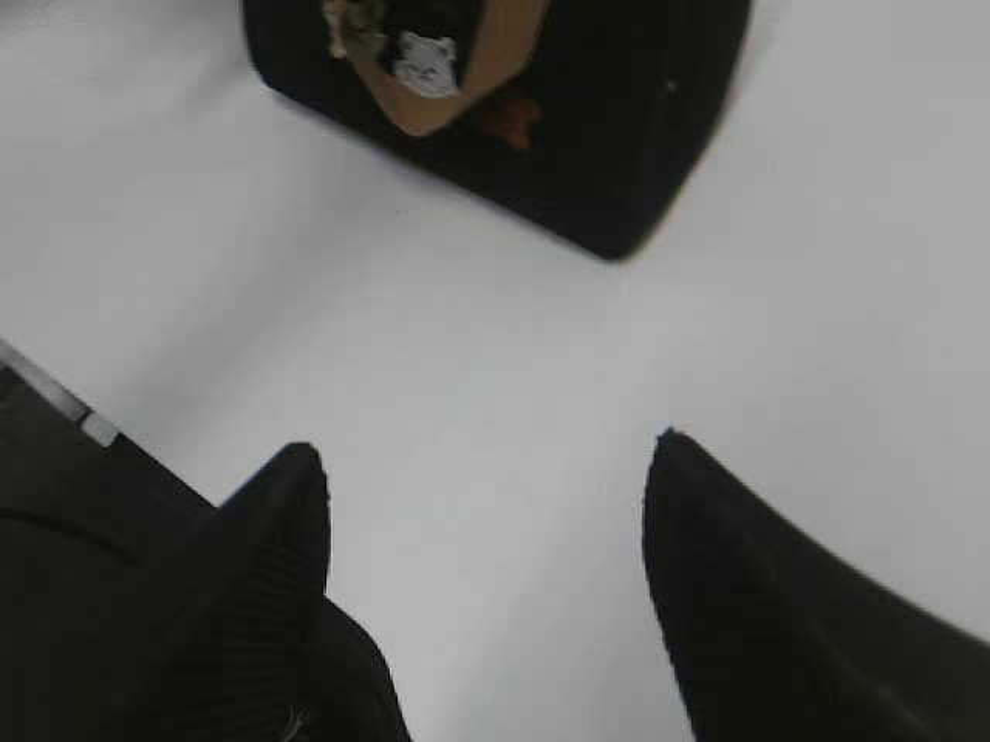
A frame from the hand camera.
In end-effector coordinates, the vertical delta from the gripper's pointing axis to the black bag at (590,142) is 11 mm up.
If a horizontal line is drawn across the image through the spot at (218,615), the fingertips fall above it.
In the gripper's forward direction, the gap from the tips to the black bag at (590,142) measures 261 mm.
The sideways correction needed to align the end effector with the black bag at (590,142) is 51 mm to the right.
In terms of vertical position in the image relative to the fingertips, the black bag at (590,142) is further up.
